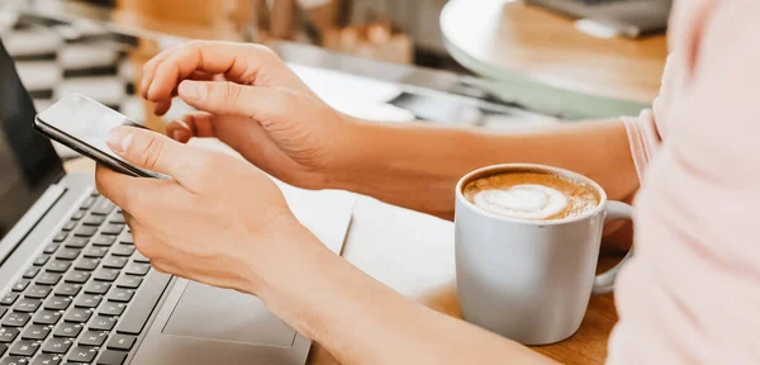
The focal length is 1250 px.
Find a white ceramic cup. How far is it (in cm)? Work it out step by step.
Position in the image: (531, 264)
Edges: (457, 288), (632, 217)
Size in the image = √((632 − 457)² + (288 − 217)²) = 189 px
Physical size ≈ 11.3 cm
Depth = focal length × physical size ÷ size in the image = 1250 × 11.3 ÷ 189 = 74.7 cm
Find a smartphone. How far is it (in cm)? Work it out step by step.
Position in the image: (89, 131)
Edges: (47, 108), (166, 178)
Size in the image = √((166 − 47)² + (178 − 108)²) = 138 px
Physical size ≈ 8.3 cm
Depth = focal length × physical size ÷ size in the image = 1250 × 8.3 ÷ 138 = 75.2 cm
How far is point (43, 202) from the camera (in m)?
0.887
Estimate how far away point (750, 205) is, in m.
0.557
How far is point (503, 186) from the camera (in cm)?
78.6
